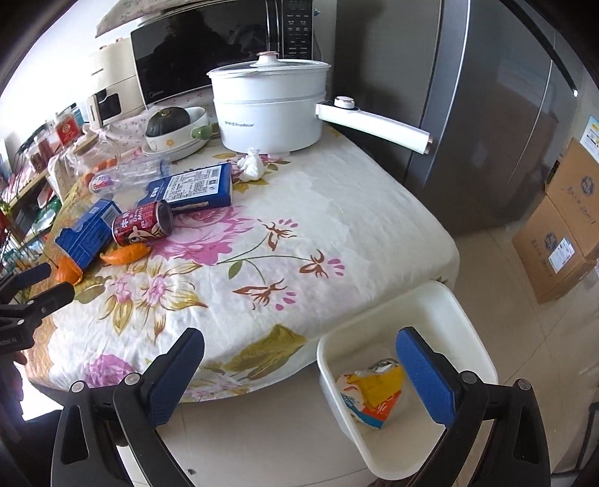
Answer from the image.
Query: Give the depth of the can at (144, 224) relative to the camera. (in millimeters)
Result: 249 millimeters
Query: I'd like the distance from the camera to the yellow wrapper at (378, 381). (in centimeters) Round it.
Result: 38 centimeters
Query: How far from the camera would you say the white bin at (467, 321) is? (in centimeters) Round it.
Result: 26 centimeters
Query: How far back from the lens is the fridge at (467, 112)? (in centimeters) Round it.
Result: 28 centimeters
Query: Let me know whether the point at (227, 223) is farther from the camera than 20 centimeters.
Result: yes
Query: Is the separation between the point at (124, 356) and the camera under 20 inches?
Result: yes
